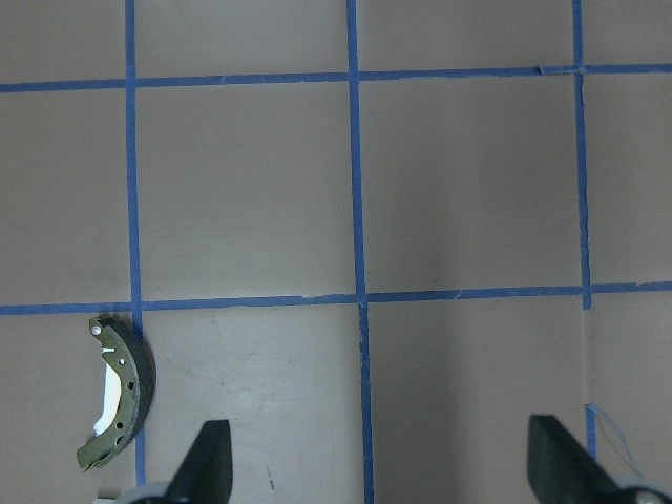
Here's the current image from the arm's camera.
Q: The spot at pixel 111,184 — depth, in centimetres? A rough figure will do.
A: 52 centimetres
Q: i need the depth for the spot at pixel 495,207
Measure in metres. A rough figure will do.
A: 0.52 metres
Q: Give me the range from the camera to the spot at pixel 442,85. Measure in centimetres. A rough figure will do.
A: 53 centimetres
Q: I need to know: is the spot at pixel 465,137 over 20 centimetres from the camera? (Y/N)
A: Y
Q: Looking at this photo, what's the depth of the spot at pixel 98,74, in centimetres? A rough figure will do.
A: 52 centimetres
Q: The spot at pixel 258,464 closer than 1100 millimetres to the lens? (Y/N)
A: Y
